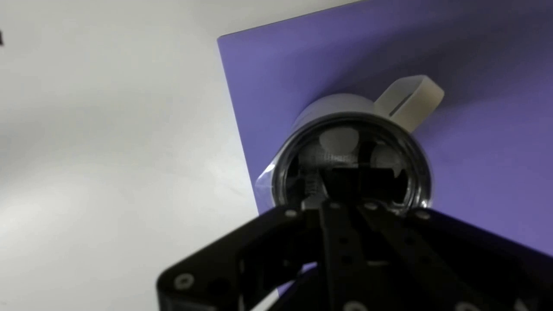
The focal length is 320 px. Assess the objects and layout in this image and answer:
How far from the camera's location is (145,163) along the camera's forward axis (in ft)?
0.981

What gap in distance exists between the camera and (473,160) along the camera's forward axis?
25.5 cm

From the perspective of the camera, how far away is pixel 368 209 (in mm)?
125

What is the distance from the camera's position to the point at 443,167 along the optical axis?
0.260m

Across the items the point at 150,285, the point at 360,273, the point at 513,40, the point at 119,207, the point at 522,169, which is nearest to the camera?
the point at 360,273

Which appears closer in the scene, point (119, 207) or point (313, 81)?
point (313, 81)

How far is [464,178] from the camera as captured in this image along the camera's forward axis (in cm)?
26.0

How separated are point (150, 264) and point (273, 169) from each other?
229 mm

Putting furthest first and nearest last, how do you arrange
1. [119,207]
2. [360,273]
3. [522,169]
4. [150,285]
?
1. [150,285]
2. [119,207]
3. [522,169]
4. [360,273]

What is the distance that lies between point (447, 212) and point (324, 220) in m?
0.202

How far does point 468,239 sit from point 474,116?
0.175 m

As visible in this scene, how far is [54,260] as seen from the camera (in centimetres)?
35.1

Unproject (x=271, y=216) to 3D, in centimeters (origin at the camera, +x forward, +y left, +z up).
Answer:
(11.9, 0.3, -2.2)

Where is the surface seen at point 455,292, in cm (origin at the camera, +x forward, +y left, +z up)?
(7.4, -4.1, -3.2)

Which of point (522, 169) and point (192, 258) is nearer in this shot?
point (192, 258)

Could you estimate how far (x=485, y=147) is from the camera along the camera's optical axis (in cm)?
25.0

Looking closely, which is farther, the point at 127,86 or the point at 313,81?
the point at 127,86

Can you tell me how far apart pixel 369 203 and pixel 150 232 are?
0.855 ft

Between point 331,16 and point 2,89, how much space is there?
30.6 cm

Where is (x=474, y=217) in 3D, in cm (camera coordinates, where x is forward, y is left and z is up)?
(26.8, -16.6, -5.1)

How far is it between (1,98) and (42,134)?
0.048 meters

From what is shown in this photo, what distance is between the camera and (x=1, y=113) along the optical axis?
0.304 metres

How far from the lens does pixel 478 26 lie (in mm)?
227
